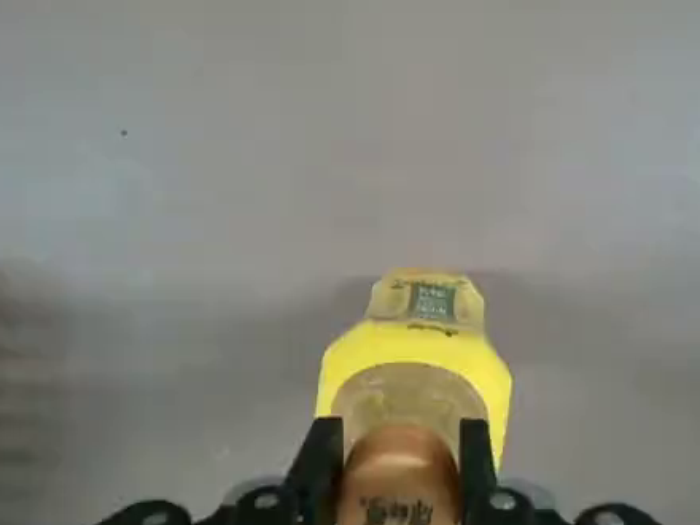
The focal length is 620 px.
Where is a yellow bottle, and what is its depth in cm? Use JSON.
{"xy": [417, 368], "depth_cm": 17.8}
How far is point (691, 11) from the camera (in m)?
0.409
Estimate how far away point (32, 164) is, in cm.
40.5
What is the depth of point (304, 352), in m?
0.411
